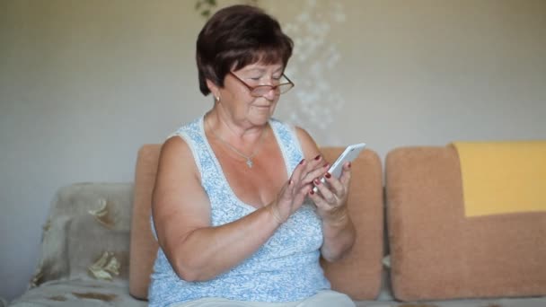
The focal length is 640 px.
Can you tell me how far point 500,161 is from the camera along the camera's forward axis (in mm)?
2088

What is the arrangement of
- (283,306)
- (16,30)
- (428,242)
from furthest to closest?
1. (16,30)
2. (428,242)
3. (283,306)

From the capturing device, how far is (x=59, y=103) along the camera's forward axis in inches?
106

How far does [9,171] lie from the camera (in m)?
2.70

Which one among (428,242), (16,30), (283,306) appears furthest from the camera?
(16,30)

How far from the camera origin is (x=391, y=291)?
209 cm

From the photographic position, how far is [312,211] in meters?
1.77

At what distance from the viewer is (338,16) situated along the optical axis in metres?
2.72

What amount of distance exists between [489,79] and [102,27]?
1668 millimetres

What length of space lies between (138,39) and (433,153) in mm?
1335

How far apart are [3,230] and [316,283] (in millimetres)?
1595

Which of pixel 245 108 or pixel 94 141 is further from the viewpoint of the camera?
pixel 94 141

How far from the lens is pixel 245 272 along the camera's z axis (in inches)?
64.6

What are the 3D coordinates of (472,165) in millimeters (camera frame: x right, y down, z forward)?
(654, 40, 2084)

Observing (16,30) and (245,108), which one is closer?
(245,108)

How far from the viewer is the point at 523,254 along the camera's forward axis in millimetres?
2045

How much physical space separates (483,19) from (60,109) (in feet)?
6.05

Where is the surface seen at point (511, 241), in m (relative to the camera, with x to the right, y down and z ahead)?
(0.77, 0.28, 2.04)

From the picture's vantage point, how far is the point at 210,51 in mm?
1701

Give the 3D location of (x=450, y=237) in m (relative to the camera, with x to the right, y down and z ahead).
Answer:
(0.57, 0.27, 2.03)

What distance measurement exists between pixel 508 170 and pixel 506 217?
157 millimetres

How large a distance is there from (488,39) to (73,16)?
1.77 metres

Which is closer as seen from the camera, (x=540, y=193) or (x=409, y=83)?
(x=540, y=193)
